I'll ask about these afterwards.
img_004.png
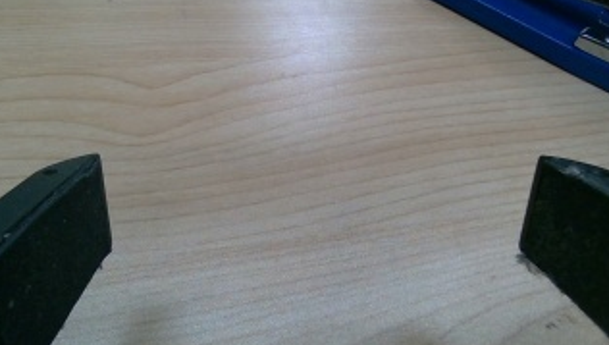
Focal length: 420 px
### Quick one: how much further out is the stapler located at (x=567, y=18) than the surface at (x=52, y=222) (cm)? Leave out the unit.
14

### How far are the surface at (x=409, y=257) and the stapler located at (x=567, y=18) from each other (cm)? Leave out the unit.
15

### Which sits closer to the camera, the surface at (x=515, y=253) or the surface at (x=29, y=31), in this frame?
surface at (x=515, y=253)

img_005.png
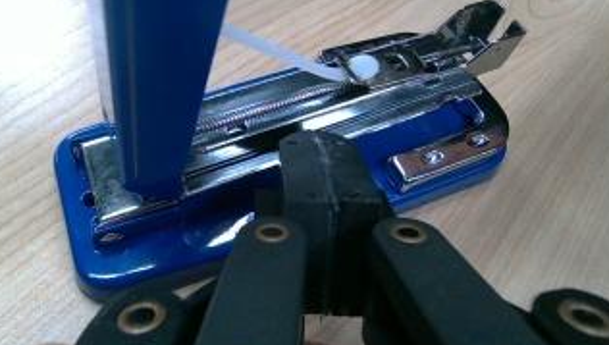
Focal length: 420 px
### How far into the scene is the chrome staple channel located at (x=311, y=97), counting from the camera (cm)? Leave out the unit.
12

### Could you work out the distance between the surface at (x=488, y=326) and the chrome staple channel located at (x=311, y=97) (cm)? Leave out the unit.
8

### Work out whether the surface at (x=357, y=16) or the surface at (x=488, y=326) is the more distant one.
surface at (x=357, y=16)

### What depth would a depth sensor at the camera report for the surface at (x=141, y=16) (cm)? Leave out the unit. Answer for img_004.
19

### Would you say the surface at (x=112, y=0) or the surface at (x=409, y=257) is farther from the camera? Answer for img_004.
surface at (x=112, y=0)

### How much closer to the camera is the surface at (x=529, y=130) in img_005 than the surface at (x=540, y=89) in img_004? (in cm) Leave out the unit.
3

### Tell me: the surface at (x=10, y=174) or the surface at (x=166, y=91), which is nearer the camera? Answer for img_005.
surface at (x=166, y=91)

